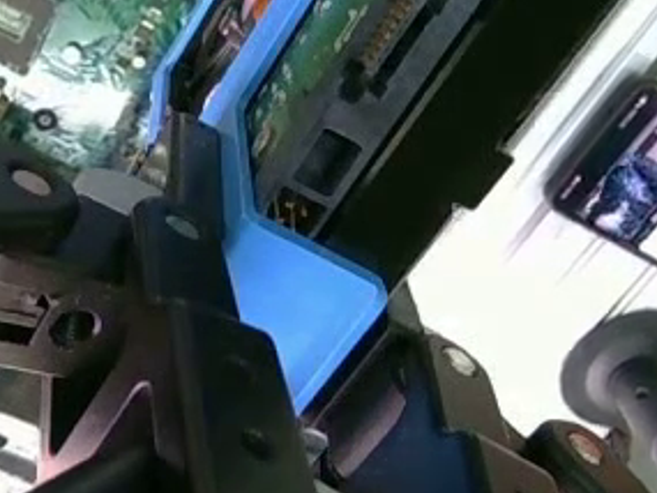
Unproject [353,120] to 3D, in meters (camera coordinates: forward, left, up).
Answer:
(0.128, -0.003, 0.017)

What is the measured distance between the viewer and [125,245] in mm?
115

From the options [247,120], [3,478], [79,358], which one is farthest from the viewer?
[3,478]

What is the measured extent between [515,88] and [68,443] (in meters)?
0.073

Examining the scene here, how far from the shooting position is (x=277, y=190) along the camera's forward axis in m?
0.134

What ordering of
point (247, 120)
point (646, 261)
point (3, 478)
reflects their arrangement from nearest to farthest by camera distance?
1. point (247, 120)
2. point (3, 478)
3. point (646, 261)

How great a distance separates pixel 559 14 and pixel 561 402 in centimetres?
48.7

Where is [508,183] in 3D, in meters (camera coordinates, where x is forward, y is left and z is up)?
(0.499, -0.093, 0.033)

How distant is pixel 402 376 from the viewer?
0.127 meters

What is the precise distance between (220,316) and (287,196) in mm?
41

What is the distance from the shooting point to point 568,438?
12.3 cm

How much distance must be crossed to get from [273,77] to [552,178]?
1.189 feet

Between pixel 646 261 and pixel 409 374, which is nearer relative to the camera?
pixel 409 374

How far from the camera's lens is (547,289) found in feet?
1.758

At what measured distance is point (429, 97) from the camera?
12.6cm

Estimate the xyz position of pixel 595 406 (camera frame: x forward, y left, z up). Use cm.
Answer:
(57.4, -15.9, -9.7)

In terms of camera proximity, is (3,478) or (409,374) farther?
(3,478)

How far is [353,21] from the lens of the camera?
130mm

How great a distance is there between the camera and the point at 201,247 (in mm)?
114

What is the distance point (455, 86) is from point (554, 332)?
17.65 inches

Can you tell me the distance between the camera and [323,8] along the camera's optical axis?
14.7cm

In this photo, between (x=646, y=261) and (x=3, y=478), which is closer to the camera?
(x=3, y=478)
